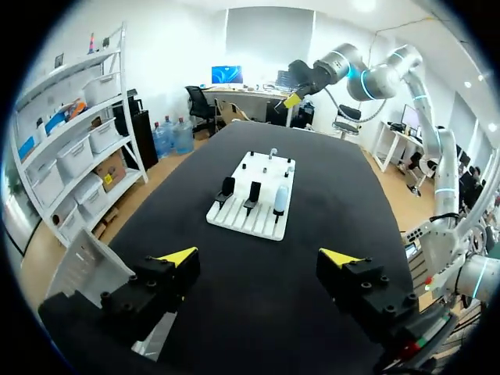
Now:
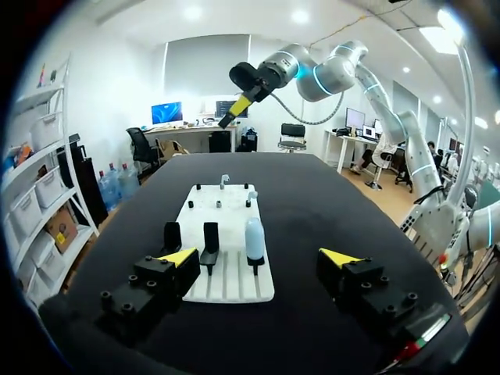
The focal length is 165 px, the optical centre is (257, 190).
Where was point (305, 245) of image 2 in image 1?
[317, 216]
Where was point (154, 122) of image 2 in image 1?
[213, 81]
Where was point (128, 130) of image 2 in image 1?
[187, 88]
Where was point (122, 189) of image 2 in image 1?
[175, 140]
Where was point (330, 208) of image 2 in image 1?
[349, 194]
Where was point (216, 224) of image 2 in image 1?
[259, 184]
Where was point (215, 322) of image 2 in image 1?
[241, 244]
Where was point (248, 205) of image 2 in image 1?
[285, 176]
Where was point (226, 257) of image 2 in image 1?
[260, 207]
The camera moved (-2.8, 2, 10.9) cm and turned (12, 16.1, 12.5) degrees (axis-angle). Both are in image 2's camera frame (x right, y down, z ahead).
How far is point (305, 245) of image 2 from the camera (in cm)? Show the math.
Same point in image 1: (317, 216)
Lens distortion: small
Corrected for the turn = (317, 216) rotated by (-12, -16.1, -12.5) degrees = (278, 241)
Shift in x = 278 - 305 = -27 px
Pixels from centre = 278 - 257 = 21 px
Depth = (focal length × move right - pixels from centre × move ahead) / shift = (165 × (-2.8) - 21 × 10.9) / (-27) = (-462 - 228.9) / (-27) = -690.9 / (-27) = 25.6 cm
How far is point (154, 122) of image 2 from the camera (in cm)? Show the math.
Same point in image 1: (213, 81)
Lens distortion: too large to triangulate
Depth ≈ 214.1 cm
